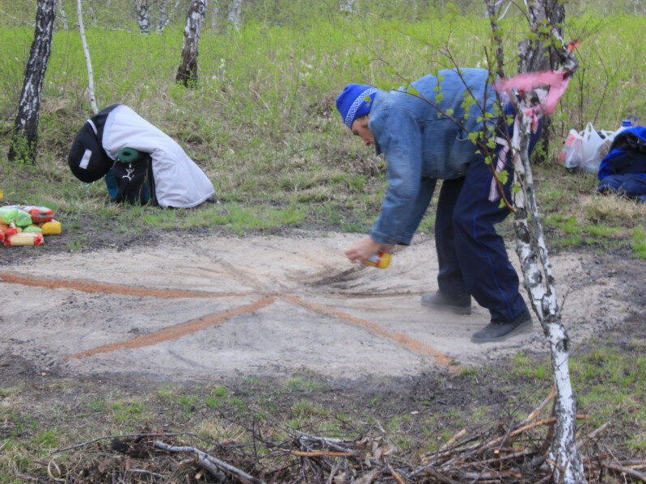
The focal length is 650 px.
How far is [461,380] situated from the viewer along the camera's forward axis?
11.9ft

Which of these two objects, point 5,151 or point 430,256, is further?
point 5,151

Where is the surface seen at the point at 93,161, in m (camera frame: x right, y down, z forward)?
(-2.55, -0.90, 7.23)

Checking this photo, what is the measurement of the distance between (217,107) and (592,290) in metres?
7.23

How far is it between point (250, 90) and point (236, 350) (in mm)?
7329

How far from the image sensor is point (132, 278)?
5.17 metres

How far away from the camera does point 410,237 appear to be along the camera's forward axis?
3.85 metres

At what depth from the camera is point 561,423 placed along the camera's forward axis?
208 cm

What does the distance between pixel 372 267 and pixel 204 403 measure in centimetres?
274

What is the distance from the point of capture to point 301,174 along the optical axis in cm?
852

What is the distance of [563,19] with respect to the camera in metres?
6.81

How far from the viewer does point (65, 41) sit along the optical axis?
40.1 ft

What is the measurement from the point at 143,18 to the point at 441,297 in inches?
614

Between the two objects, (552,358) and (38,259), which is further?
(38,259)

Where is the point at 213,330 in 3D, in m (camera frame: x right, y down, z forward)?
(-0.73, 0.59, 4.34)

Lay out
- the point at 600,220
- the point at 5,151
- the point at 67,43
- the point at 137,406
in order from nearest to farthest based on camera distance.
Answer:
the point at 137,406 → the point at 600,220 → the point at 5,151 → the point at 67,43

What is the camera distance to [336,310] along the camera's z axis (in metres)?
4.76

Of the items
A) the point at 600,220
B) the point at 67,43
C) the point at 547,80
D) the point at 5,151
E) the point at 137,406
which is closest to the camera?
the point at 547,80

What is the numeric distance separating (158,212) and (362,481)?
5.59 m

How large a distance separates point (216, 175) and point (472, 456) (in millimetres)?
7088

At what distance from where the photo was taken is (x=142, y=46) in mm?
12875

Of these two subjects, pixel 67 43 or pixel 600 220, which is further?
pixel 67 43

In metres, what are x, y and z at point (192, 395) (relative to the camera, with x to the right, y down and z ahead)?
(-0.67, 0.79, 3.35)
